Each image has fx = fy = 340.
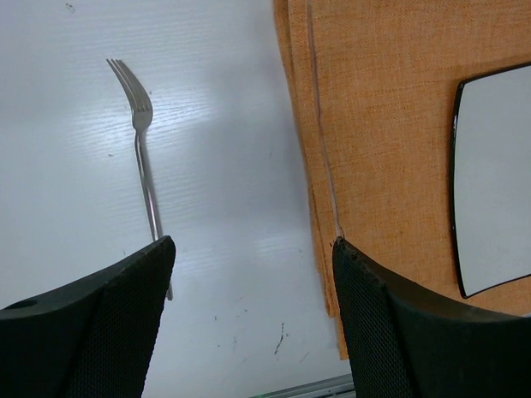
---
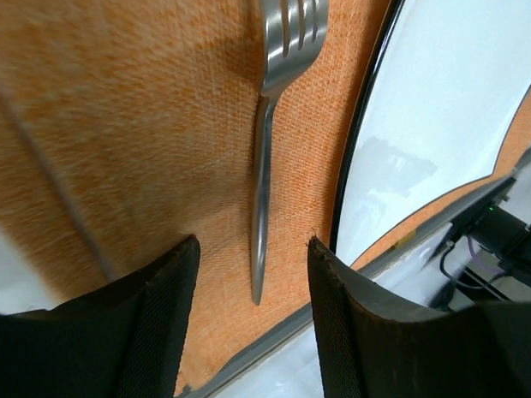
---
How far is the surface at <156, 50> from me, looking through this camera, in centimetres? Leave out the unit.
7.8
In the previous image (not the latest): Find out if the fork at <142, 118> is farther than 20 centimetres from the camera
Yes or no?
Yes.
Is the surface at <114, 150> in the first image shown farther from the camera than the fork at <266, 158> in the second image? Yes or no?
Yes.
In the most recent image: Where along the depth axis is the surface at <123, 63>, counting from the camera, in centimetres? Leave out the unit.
7.6
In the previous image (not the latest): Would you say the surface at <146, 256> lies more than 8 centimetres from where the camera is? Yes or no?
Yes.
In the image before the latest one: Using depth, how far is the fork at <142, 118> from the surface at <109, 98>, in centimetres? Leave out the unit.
3.0
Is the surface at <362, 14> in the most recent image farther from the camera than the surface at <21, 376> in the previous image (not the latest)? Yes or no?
Yes.
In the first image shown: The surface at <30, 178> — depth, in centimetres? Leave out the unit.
28.7
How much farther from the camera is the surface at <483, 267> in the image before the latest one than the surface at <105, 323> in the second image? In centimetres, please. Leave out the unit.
28.3
